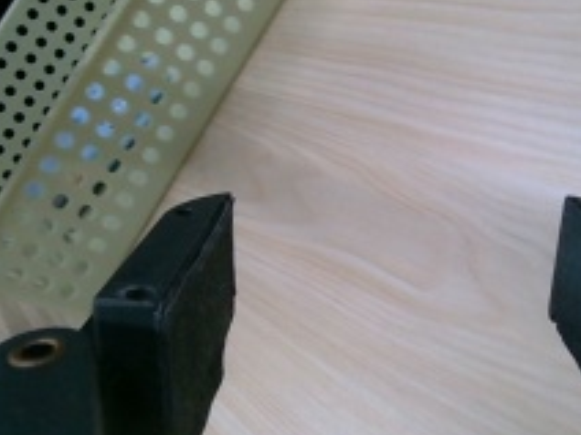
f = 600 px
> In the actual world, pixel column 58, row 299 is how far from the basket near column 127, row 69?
Measured in 3D, the distance from pixel column 58, row 299 to the basket near column 127, row 69 is 5.2 inches.
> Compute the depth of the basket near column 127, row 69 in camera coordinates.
As far as I can tell, the basket near column 127, row 69 is 12.6 inches from the camera.
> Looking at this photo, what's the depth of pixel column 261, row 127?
From the lens, pixel column 261, row 127 is about 12.9 inches away.
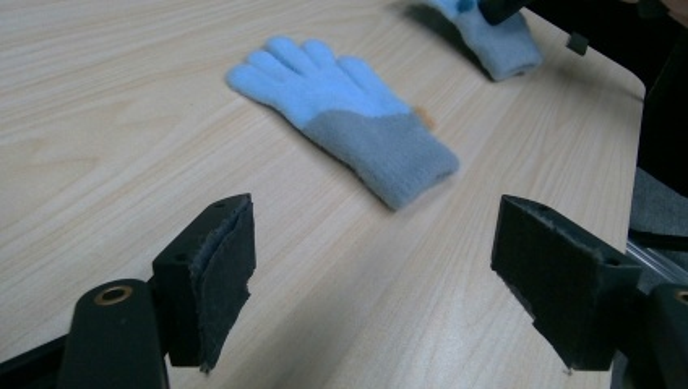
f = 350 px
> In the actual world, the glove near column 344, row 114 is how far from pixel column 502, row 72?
Measured in 3D, the distance from the glove near column 344, row 114 to pixel column 502, row 72 is 6.5 inches.
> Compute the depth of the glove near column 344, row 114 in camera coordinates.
As far as I can tell, the glove near column 344, row 114 is 7.4 inches from the camera.
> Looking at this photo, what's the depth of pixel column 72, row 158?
From the lens, pixel column 72, row 158 is about 5.8 inches away.
